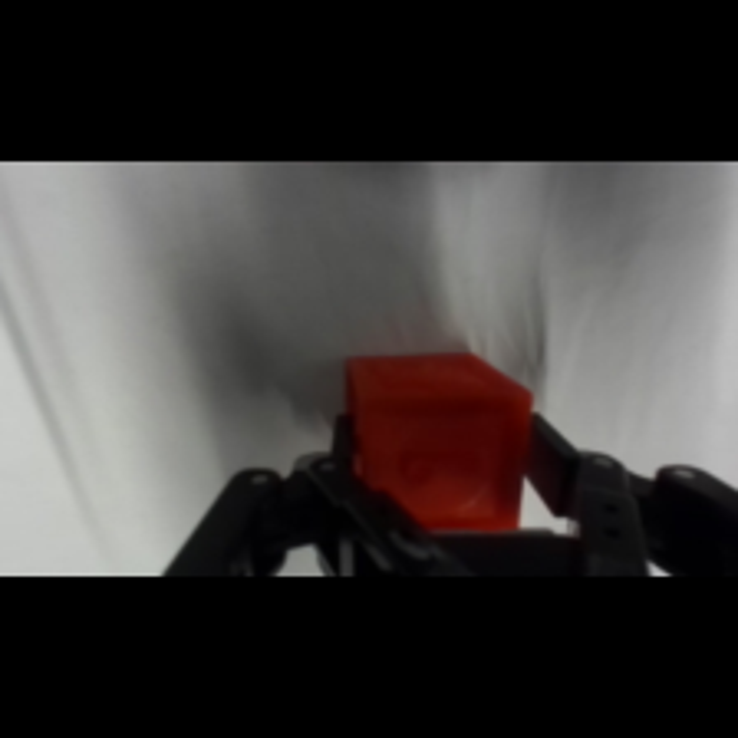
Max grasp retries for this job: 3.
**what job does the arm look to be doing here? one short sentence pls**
It looks like a pick-and-place job, moving a red block.

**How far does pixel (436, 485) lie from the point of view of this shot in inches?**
I'd say 5.4 inches.

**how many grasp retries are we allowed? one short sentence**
Up to 3 grasp retries are allowed.

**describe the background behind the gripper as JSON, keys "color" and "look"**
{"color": "white and grey", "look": "blurry with soft shadows"}

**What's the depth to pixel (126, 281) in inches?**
It's about 5.8 inches away.

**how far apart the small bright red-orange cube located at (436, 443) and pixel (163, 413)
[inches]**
I'd say 4.4 inches.

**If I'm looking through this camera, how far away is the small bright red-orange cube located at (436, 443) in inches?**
Looks like 5.3 inches.

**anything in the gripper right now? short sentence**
Yes, the gripper has a red cube between its black fingers.

